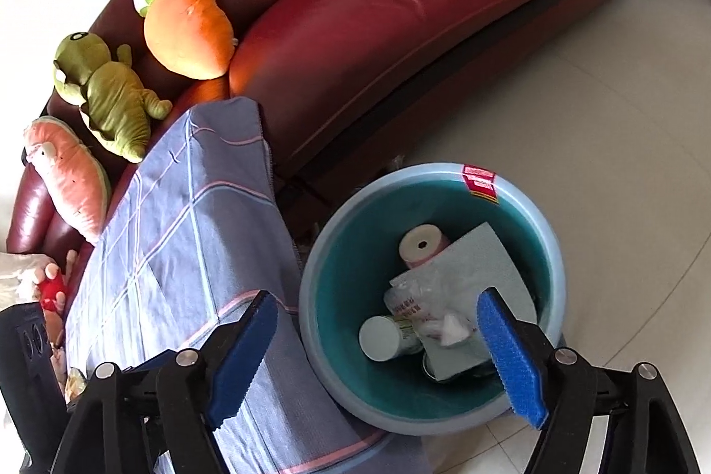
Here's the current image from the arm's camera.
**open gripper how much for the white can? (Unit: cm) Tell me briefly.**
Around 6.1cm across.

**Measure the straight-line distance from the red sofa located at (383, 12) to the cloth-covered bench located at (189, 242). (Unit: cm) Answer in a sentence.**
It's about 46.5cm.

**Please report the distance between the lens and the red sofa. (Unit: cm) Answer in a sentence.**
It's about 46.2cm away.

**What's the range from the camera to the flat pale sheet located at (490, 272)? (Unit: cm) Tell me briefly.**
Estimated at 30.0cm.

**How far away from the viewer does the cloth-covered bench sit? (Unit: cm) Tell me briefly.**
30.9cm, roughly.

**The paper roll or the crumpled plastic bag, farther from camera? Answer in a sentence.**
My answer is the paper roll.

